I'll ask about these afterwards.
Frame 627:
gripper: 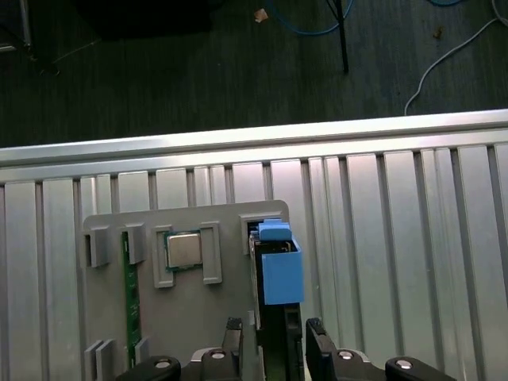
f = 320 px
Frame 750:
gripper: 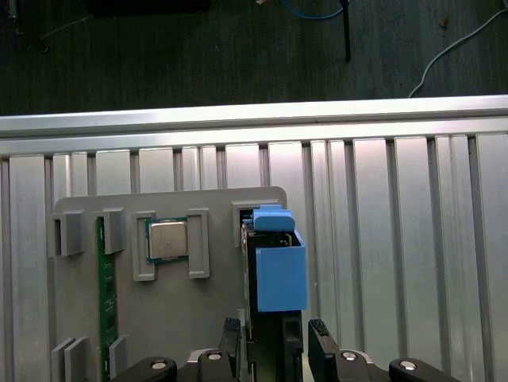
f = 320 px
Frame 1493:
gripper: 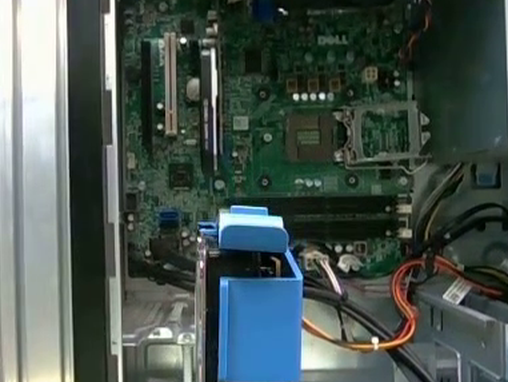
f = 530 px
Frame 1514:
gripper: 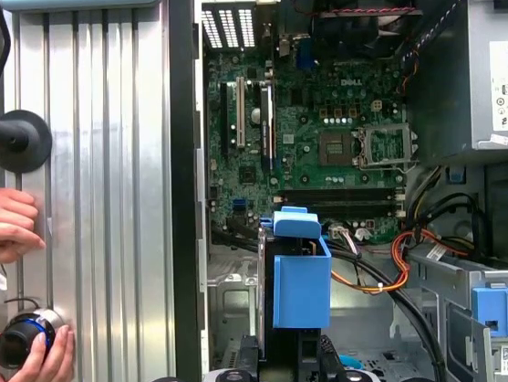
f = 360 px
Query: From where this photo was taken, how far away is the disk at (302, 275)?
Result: About 12.5 cm.
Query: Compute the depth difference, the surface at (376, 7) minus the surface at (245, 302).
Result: About -14.6 cm.
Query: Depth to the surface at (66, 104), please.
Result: About 48.9 cm.
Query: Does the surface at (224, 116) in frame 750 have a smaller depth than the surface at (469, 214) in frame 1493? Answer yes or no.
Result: Yes.
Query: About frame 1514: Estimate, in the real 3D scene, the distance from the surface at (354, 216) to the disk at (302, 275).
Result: About 33.2 cm.
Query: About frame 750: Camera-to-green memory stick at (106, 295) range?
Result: About 25.5 cm.
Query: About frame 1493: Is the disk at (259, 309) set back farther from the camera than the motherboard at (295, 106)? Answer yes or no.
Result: No.
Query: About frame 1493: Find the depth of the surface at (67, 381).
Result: About 44.8 cm.
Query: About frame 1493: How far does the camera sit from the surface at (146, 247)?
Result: About 44.0 cm.
